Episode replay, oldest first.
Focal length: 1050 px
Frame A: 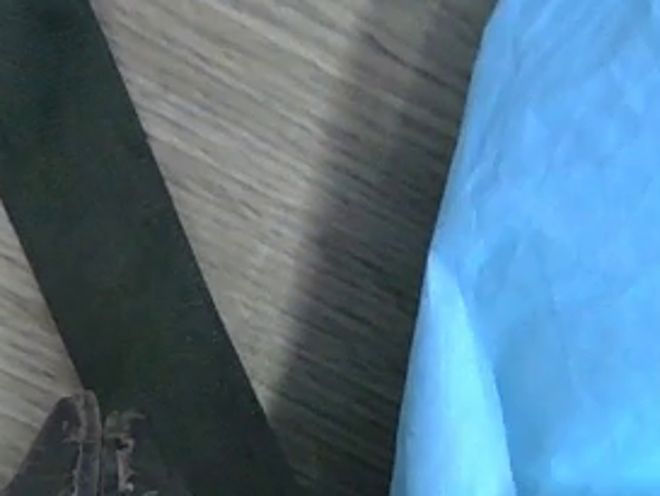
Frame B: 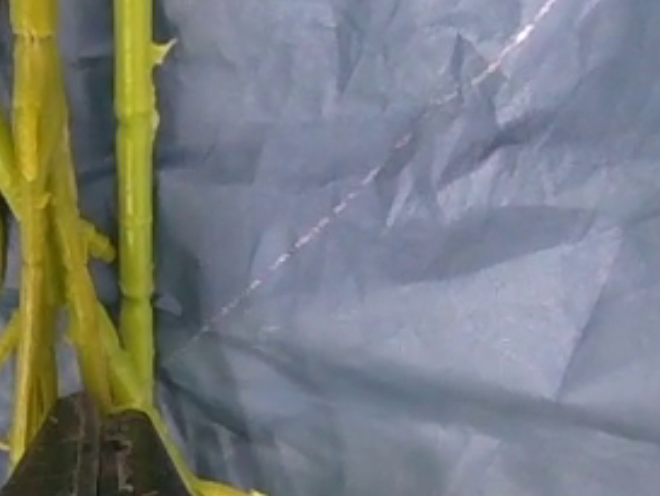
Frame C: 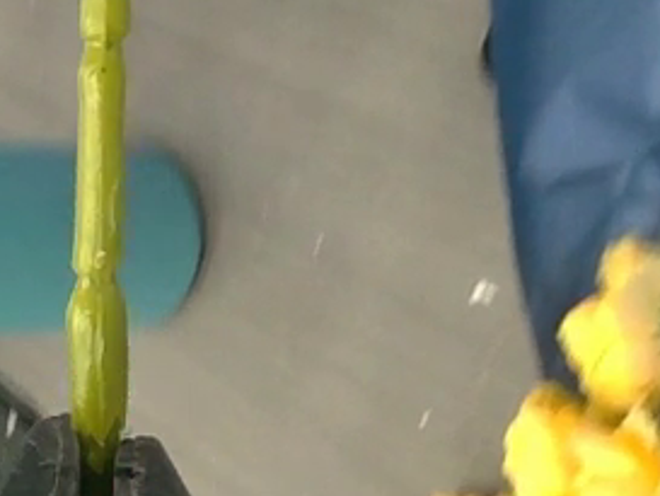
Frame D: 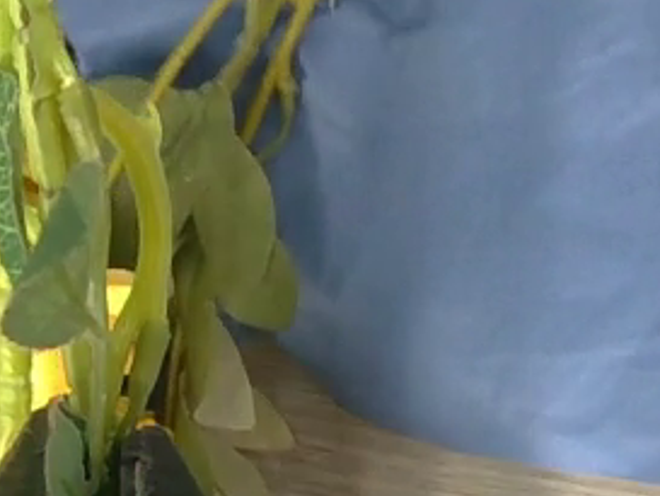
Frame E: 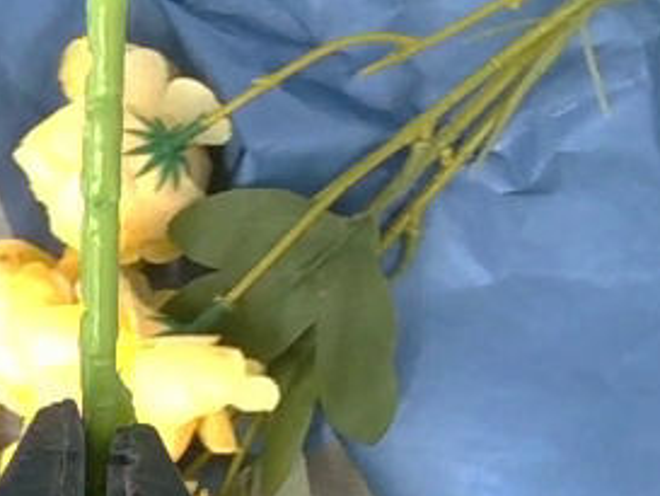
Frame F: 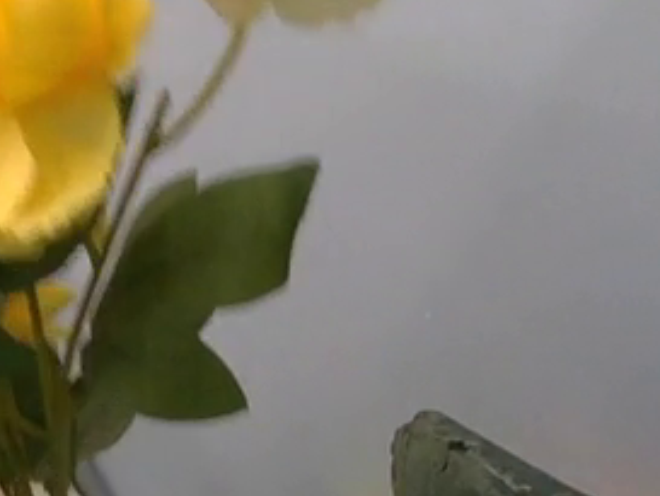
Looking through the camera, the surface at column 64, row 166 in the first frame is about 16.1 centimetres away.
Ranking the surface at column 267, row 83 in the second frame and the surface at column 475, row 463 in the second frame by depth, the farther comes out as the surface at column 475, row 463 in the second frame.
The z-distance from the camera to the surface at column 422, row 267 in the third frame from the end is 26.2 centimetres.
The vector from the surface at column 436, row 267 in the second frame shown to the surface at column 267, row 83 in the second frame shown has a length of 3.3 centimetres.
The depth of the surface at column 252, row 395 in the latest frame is 104.6 centimetres.
